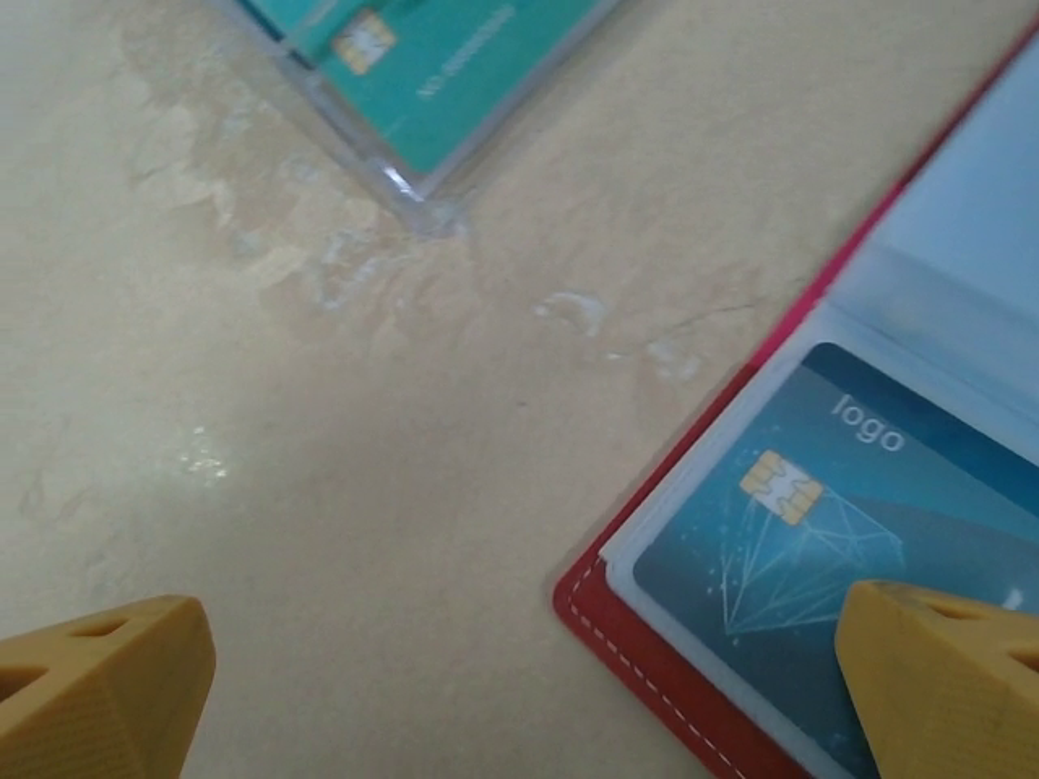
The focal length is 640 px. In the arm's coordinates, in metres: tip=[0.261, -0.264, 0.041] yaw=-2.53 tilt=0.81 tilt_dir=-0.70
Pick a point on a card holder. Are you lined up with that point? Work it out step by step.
Card holder: at (650, 651)
Spot straight below the gripper: (553, 612)
Error right in the picture ~ 0.018 m
Error up in the picture ~ -0.006 m
Picture right, in the arm's axes = (cos(yaw), sin(yaw)) = (cos(-2.53), sin(-2.53)) = (-0.819, -0.574)
Picture up, in the arm's axes = (-sin(yaw), cos(yaw)) = (0.574, -0.819)
Move = error right * picture right + error up * picture up = 0.018 * (-0.819, -0.574) + (-0.006) * (0.574, -0.819) = (-0.018, -0.005) m
New position = tip + move = (0.261, -0.264) + (-0.018, -0.005) = (0.243, -0.269) m
Length of the move = sqrt((-0.018)**2 + (-0.005)**2) = 0.019 m
Lined up (within 0.02 m)? 0.019 < 0.02, so yes
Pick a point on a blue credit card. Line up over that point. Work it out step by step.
Blue credit card: at (812, 520)
Spot straight below the gripper: (553, 612)
Error right in the picture ~ 0.045 m
Error up in the picture ~ 0.015 m
Picture right, in the arm's axes = (cos(yaw), sin(yaw)) = (cos(-2.53), sin(-2.53)) = (-0.819, -0.574)
Picture up, in the arm's axes = (-sin(yaw), cos(yaw)) = (0.574, -0.819)
Move = error right * picture right + error up * picture up = 0.045 * (-0.819, -0.574) + 0.015 * (0.574, -0.819) = (-0.028, -0.038) m
New position = tip + move = (0.261, -0.264) + (-0.028, -0.038) = (0.233, -0.302) m
Length of the move = sqrt((-0.028)**2 + (-0.038)**2) = 0.047 m
Lined up already (within 0.02 m)? 0.047 >= 0.02, so no
